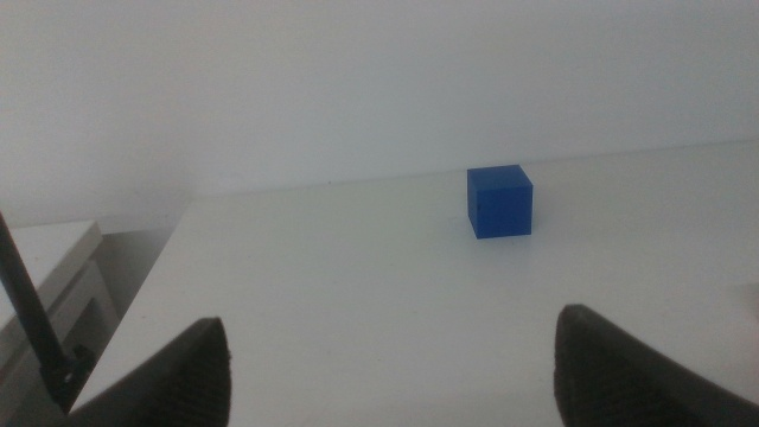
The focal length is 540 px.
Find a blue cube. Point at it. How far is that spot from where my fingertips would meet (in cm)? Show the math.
Where the fingertips would meet: pixel (402, 345), depth ≈ 11.9 cm
Blue cube: pixel (499, 185), depth ≈ 47.9 cm
Forward = object depth − fingertip depth = 47.9 − 11.9 = 36.0 cm
Right of the fingertips ≈ 9.9 cm
Down from the fingertips ≈ -5.6 cm
Total distance = √(forward² + right² + down²) = √(36.0² + 9.9² + (-5.6)²) = 37.8 cm
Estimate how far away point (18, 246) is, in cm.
56.0
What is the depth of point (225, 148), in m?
0.61
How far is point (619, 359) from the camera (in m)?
0.09
